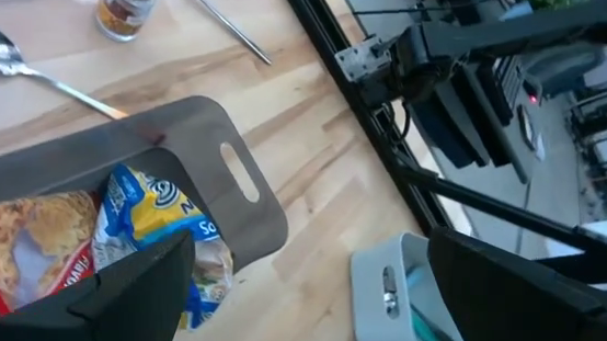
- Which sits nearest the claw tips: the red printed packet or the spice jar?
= red printed packet
